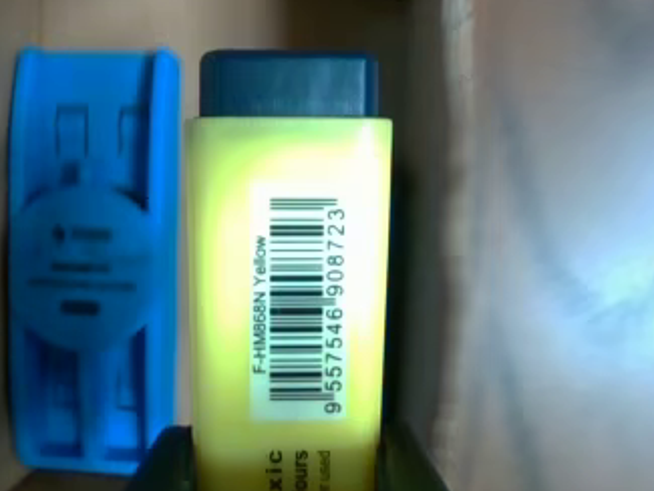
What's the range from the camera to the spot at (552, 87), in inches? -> Depth: 8.8 inches.
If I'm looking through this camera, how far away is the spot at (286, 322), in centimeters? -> Close to 8.0 centimeters.
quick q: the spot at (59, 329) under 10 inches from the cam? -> Yes
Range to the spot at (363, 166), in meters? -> The depth is 0.079 meters.
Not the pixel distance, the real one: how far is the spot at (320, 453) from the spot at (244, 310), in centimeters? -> Approximately 2.0 centimeters.
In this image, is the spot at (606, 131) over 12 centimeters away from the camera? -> Yes
